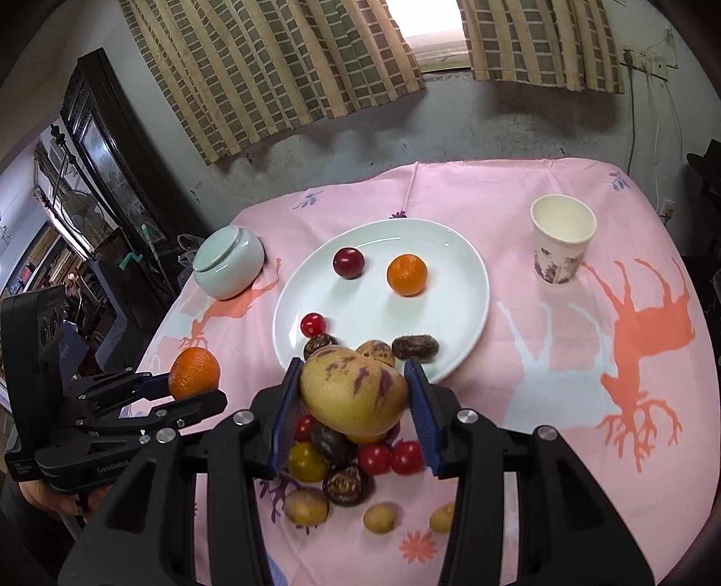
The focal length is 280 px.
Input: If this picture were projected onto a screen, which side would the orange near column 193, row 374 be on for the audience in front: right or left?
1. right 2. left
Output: 2
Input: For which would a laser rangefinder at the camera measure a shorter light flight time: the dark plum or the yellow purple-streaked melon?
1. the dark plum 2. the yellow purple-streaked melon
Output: 2
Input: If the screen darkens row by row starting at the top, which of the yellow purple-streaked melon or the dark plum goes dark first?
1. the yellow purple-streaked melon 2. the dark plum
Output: 2
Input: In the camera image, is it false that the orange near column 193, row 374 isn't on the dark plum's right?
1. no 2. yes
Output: 1
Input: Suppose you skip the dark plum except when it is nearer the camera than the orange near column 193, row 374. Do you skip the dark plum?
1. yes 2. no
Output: 1
